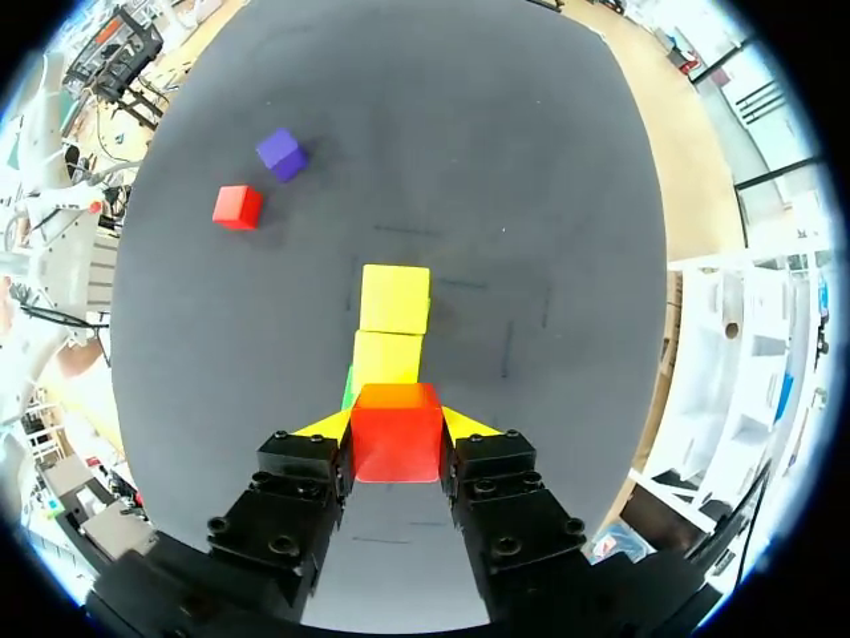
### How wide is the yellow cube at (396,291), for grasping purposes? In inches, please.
It's about 1.2 inches across.

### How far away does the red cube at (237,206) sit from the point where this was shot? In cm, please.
Approximately 18.3 centimetres.

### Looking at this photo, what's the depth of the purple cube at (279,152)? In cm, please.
It's about 18.4 centimetres away.

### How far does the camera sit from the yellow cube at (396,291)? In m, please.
The camera is 0.127 metres from the yellow cube at (396,291).

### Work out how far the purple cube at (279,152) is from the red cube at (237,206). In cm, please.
That's roughly 5.5 centimetres.

